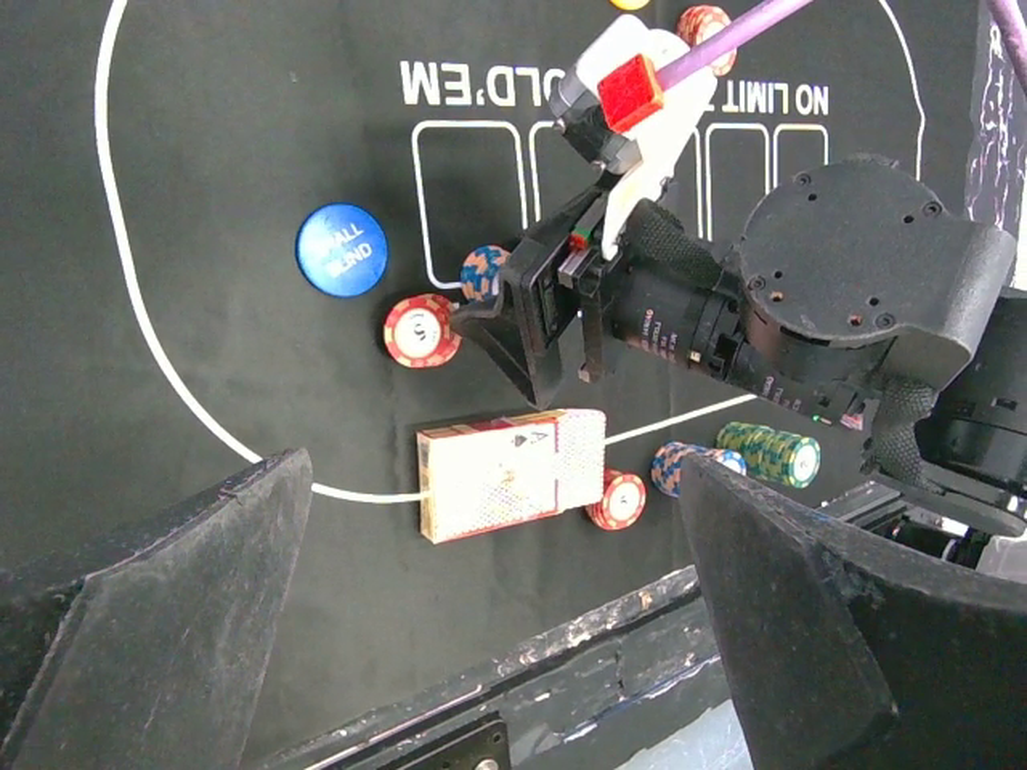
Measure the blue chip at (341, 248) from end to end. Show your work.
Actual size ≈ 4.8 cm
Opposite edges: (341, 204), (341, 295)
Size in pixels = 295 - 204 = 91 px
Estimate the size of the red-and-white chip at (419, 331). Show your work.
Actual size ≈ 4.1 cm
Opposite edges: (411, 297), (429, 367)
Size in pixels = sqrt((429 - 411)^2 + (367 - 297)^2) = 72 px
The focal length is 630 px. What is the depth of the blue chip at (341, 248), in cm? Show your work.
Distance from the camera = focal length * actual size / size in pixels = 630 * 4.8 / 91 = 33.2 cm
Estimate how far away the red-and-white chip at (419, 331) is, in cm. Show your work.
Distance from the camera = focal length * actual size / size in pixels = 630 * 4.1 / 72 = 35.9 cm
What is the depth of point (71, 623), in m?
0.065
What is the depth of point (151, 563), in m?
0.078
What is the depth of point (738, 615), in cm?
10.8
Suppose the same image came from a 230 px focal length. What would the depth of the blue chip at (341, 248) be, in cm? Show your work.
Distance from the camera = focal length * actual size / size in pixels = 230 * 4.8 / 91 = 12.1 cm
